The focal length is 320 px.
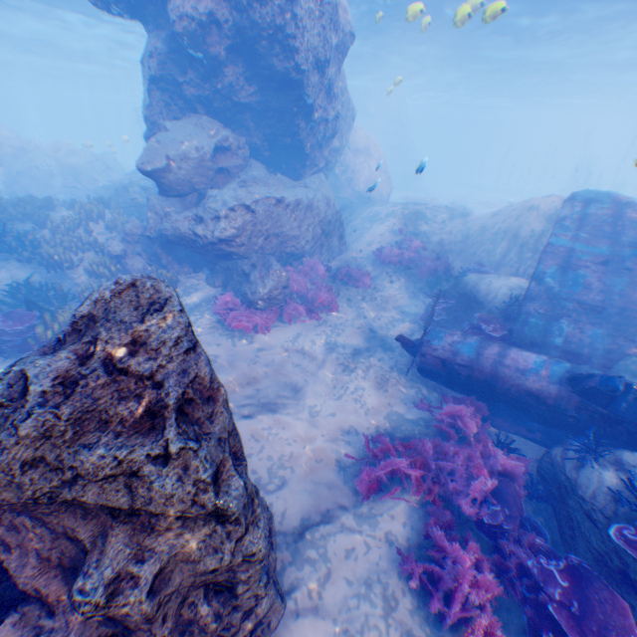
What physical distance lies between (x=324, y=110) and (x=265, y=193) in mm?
4456

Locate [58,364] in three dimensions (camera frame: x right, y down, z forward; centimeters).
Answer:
(-187, 33, 229)

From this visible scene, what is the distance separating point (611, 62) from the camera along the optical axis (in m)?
28.1

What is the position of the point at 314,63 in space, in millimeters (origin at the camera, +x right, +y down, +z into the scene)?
(-140, -7972, 9945)

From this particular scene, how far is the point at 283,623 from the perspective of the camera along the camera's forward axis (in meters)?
3.90

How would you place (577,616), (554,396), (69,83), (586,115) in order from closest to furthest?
(577,616) < (554,396) < (69,83) < (586,115)

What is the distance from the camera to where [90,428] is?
7.50 ft

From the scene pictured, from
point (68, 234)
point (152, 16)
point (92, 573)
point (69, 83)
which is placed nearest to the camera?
point (92, 573)

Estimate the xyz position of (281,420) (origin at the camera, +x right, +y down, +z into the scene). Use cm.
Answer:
(-82, 223, 697)

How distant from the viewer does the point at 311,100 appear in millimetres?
10883

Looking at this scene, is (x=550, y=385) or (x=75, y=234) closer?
(x=550, y=385)

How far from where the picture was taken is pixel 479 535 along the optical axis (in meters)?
5.36

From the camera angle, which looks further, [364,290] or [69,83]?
[69,83]

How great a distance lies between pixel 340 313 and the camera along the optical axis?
11344 millimetres

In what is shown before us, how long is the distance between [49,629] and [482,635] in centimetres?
491

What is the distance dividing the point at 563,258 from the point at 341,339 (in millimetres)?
6594

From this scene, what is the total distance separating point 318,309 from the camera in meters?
11.1

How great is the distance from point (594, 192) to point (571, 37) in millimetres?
23753

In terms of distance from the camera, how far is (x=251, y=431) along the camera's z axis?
6512 millimetres

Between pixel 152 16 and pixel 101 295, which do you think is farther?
pixel 152 16

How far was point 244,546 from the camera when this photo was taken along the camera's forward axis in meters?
2.69

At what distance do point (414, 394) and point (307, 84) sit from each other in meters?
10.2

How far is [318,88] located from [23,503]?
12.9 m
